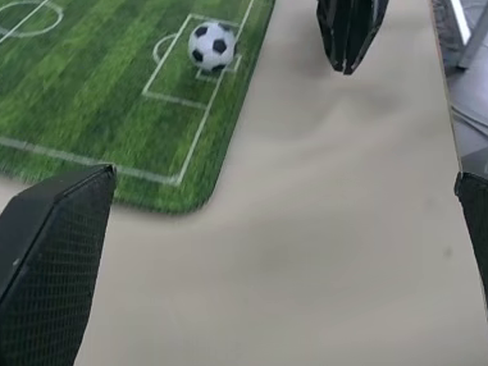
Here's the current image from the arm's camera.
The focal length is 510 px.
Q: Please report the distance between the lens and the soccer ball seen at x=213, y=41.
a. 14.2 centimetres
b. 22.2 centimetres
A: b. 22.2 centimetres
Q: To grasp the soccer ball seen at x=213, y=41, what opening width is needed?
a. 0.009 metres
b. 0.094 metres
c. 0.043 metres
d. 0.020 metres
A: d. 0.020 metres
